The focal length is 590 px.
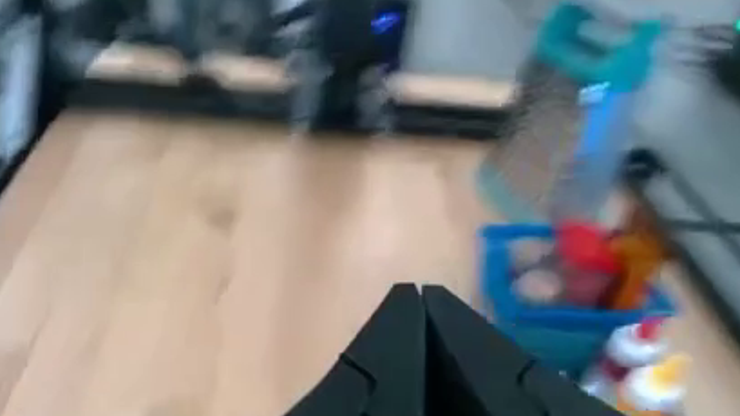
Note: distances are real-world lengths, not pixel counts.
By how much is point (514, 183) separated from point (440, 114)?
0.649ft

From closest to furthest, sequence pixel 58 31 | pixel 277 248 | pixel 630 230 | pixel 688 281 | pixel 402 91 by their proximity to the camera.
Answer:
pixel 630 230
pixel 277 248
pixel 688 281
pixel 58 31
pixel 402 91

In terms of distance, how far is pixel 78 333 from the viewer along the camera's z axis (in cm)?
46.9

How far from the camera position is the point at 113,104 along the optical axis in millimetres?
734

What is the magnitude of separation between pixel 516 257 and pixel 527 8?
3767 millimetres

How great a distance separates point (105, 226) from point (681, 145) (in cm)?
292.8

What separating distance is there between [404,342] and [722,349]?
1.949ft

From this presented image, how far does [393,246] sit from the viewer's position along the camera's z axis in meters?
0.613

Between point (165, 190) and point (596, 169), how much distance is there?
46.2 cm

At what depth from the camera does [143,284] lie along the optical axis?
52.0cm

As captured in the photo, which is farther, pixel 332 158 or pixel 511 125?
pixel 332 158

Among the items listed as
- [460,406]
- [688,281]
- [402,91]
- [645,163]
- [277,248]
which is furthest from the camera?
[402,91]

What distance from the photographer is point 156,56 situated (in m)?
0.865

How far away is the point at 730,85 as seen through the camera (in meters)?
3.496

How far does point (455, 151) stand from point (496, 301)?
317 mm

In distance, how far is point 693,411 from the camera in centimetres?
49.4

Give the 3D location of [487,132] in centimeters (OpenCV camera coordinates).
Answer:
(16.2, -10.4, 81.2)

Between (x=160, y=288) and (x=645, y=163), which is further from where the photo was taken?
(x=645, y=163)

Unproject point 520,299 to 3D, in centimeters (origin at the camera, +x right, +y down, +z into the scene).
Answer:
(12.7, 7.8, 49.9)

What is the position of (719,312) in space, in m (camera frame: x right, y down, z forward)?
(0.351, 0.105, 0.588)

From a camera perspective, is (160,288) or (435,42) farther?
(435,42)

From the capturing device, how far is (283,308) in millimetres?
522

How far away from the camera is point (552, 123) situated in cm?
62.0
